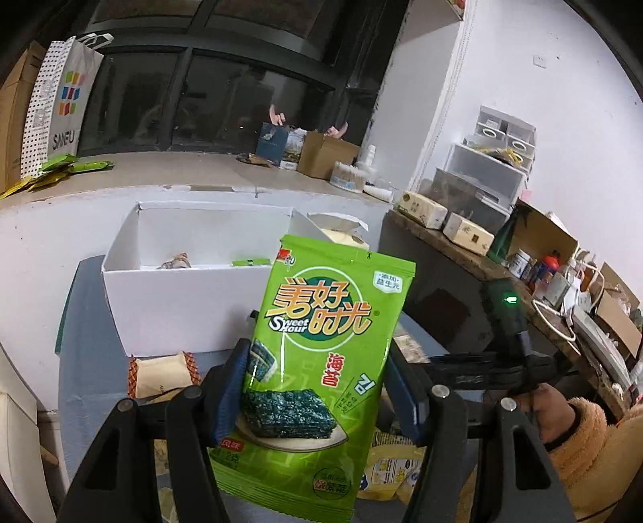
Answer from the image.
**Checking: how far is point [240, 76] from my camera right now? Write numbers in words.**
Seven hundred eight millimetres.

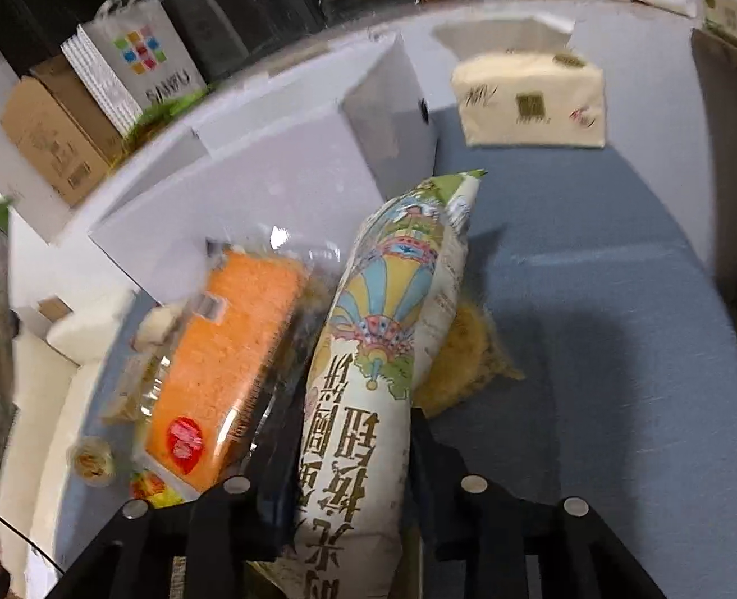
**Checking: how far is point [217, 549] from my camera right now? Write numbers in words.**
Fifty-one millimetres.

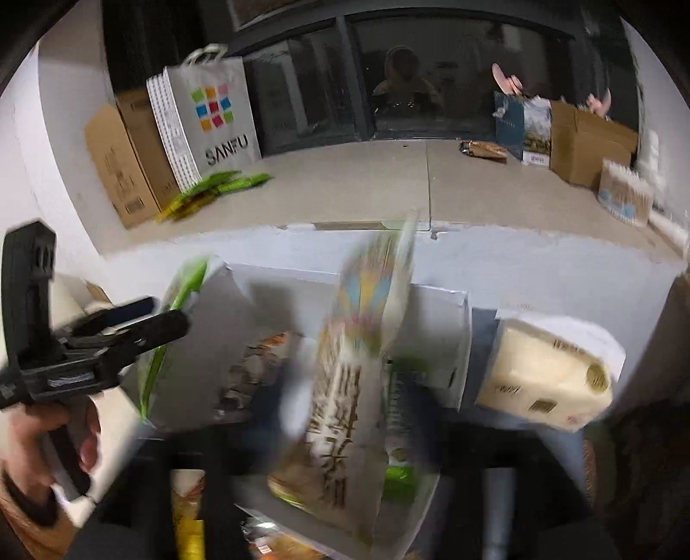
**Checking: how far is point [121, 283] from my camera right now? Write numbers in words.**
Six hundred thirty millimetres.

